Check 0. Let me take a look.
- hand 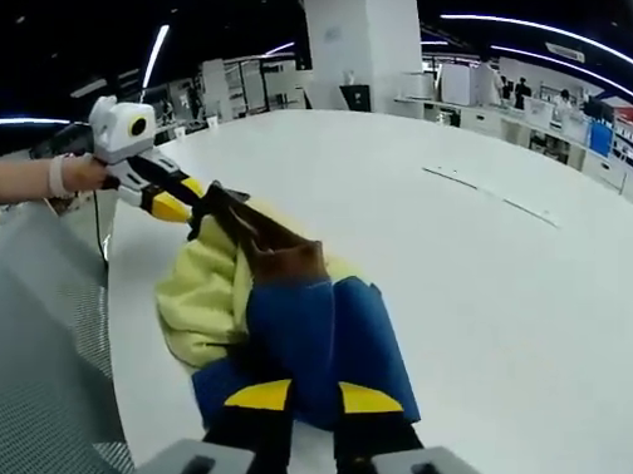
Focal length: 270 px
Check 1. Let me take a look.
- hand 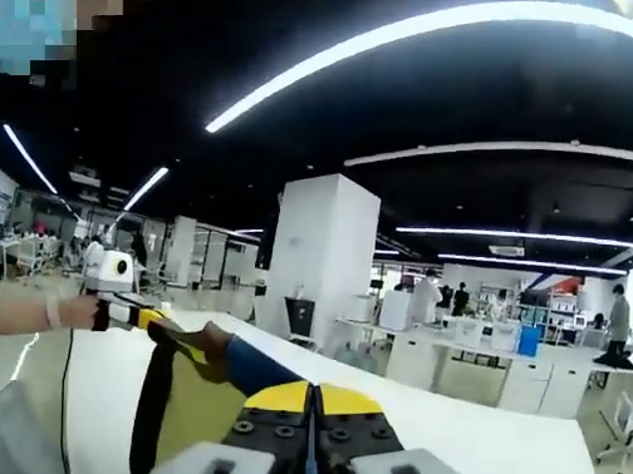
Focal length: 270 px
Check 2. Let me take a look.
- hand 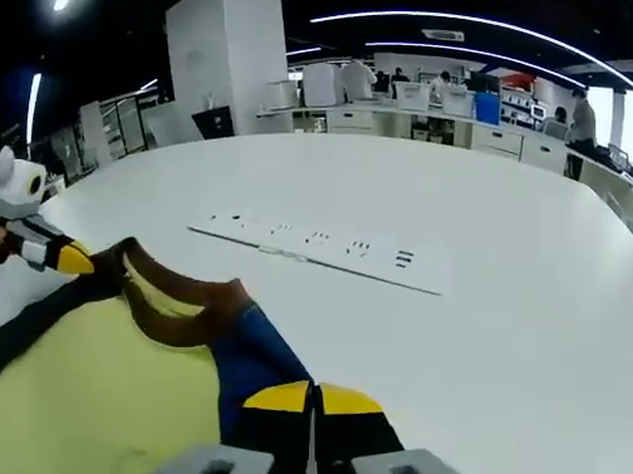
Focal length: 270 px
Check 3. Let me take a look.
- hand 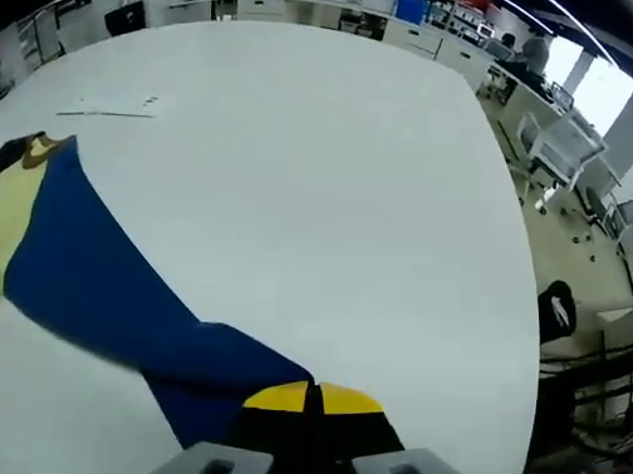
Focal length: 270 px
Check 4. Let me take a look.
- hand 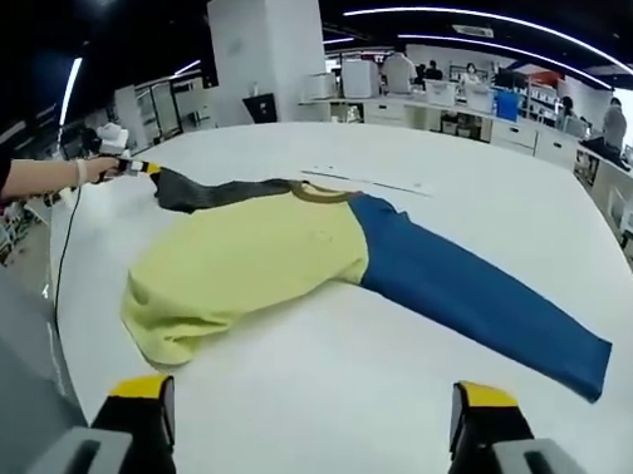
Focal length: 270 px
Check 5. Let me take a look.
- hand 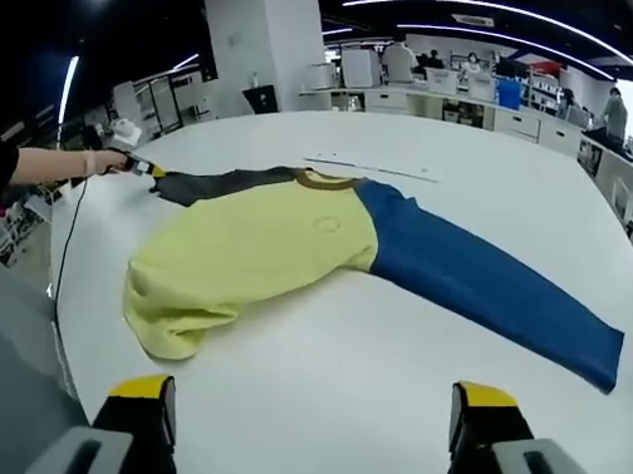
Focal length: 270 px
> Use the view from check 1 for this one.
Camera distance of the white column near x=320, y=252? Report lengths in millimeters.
~3155 millimeters
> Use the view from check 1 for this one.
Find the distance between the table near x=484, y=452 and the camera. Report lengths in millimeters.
~418 millimeters
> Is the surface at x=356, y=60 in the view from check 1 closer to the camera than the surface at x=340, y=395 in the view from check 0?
no
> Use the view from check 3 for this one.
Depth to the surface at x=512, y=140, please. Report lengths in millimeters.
~2198 millimeters
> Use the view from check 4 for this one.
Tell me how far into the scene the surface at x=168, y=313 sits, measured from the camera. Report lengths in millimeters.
~219 millimeters
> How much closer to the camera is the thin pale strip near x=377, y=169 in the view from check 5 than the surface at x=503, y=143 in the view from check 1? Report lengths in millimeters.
1518 millimeters
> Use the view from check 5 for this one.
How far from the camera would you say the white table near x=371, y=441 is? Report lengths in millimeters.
~131 millimeters
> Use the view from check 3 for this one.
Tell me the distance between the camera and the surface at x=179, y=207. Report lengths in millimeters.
~179 millimeters
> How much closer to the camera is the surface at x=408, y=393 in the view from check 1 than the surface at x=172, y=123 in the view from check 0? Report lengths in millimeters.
3747 millimeters
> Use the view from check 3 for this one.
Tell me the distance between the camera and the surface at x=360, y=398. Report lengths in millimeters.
~88 millimeters
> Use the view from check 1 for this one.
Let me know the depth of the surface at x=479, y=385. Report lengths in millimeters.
~2835 millimeters
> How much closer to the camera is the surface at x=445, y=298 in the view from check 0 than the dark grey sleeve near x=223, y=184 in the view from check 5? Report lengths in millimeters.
300 millimeters
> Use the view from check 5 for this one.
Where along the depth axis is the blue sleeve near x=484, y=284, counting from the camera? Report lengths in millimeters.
~223 millimeters
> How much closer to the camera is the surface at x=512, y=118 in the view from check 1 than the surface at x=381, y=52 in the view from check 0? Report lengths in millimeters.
542 millimeters
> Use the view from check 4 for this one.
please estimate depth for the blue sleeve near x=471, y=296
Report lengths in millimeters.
~235 millimeters
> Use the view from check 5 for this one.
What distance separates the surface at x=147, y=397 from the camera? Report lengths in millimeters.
~70 millimeters
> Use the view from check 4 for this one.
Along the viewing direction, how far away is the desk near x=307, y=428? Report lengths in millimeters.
~152 millimeters
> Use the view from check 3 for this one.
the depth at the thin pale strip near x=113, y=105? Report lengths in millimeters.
~264 millimeters
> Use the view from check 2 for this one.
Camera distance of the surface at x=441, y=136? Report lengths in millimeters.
~3982 millimeters
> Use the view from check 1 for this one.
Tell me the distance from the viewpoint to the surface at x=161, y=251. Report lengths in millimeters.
~5816 millimeters
